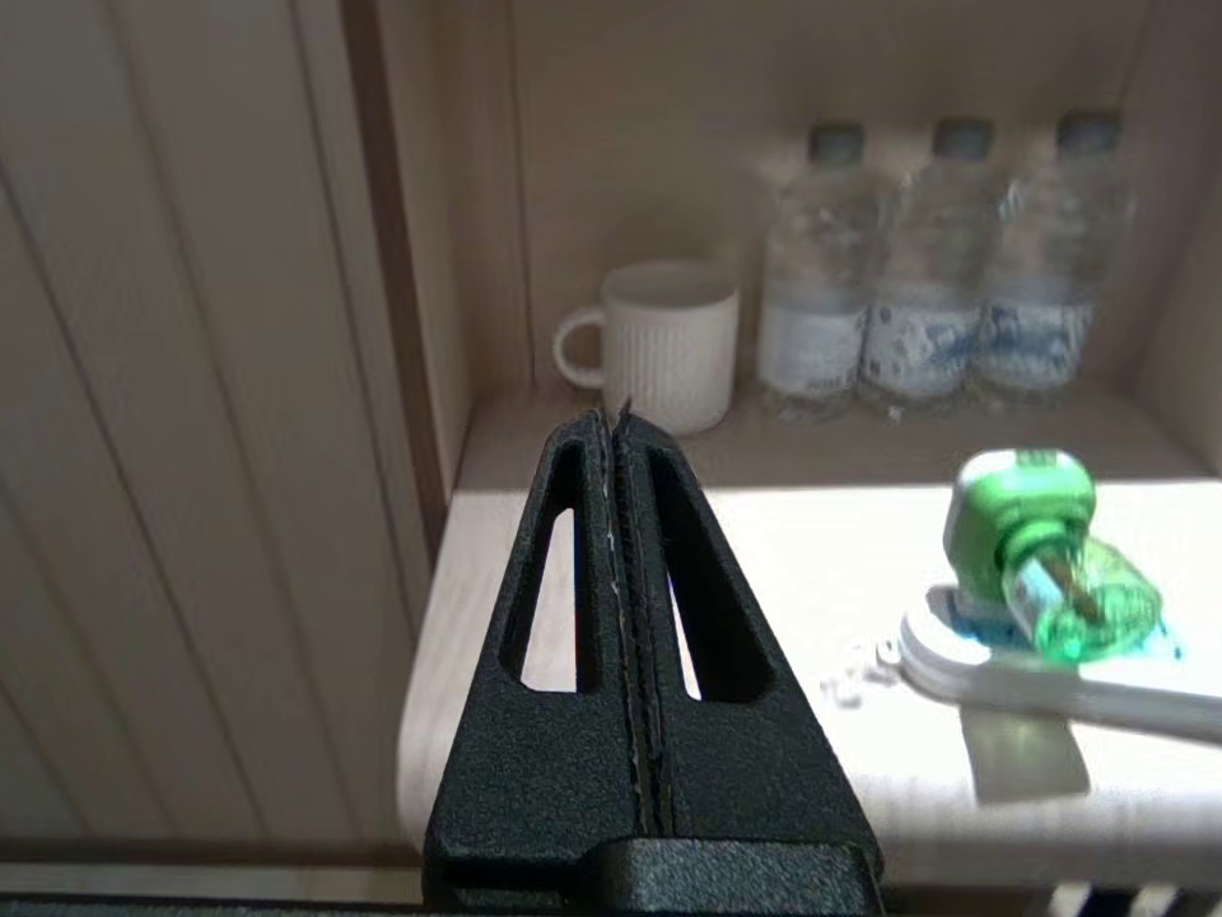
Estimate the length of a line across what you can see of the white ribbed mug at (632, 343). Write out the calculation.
Real span ≈ 12.1 cm
Endpoints: (554, 337), (734, 351)
Apparent span = √((734 - 554)² + (351 - 337)²) = 181 px
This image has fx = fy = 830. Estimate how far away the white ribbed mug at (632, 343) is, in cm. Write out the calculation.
Depth = focal length · real span / apparent span = 830 · 12.1 / 181 = 55.5 cm
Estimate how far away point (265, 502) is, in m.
0.777
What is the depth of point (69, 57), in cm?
56.8
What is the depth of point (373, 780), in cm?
102.5
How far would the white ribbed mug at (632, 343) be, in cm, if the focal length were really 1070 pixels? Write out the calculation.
Depth = focal length · real span / apparent span = 1070 · 12.1 / 181 = 71.5 cm
